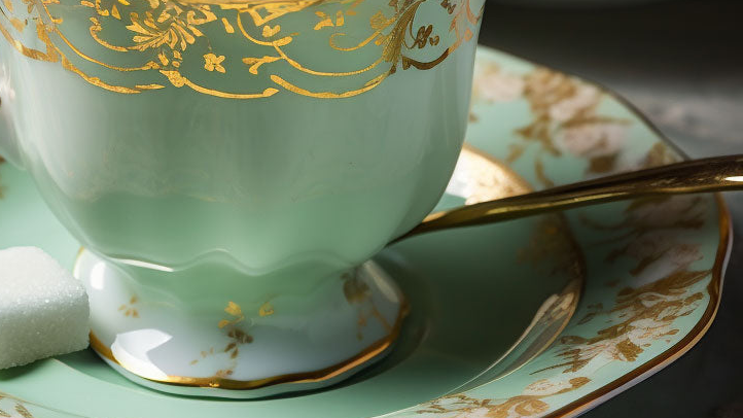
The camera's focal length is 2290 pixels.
Does the gap between the lens and the white sugar cube at (12, 307) exceed 0.18 meters? Answer in JSON. Answer: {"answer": true}
Check whether the distance from the camera to the point at (527, 89) exceeds 1 meter. Answer in JSON. Answer: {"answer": false}
camera to the saucer at (412, 402) distance pls
Report lengths in m. Answer in JSON. Answer: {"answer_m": 0.329}
Checking: how far is the teacup at (210, 93) from my camera right now? Report lengths in m. Answer in JSON. Answer: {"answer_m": 0.315}
